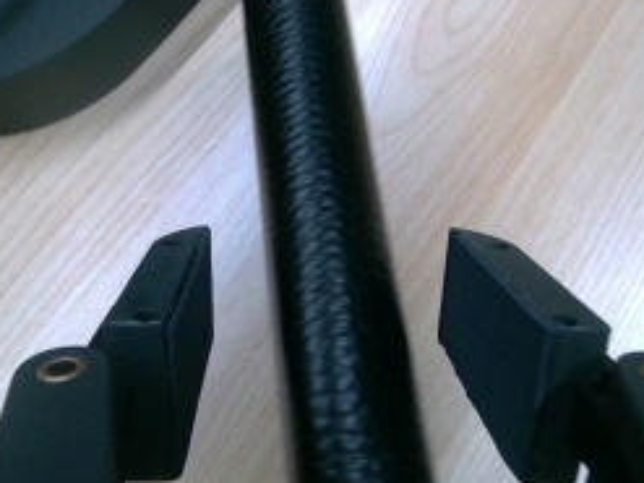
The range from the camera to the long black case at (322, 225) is 10 cm.
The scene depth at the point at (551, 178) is 19 cm.
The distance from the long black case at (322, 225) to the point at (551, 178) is 12 cm.
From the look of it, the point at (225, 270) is 19 cm from the camera.
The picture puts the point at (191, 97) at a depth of 21 cm.
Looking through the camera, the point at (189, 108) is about 21 cm away.
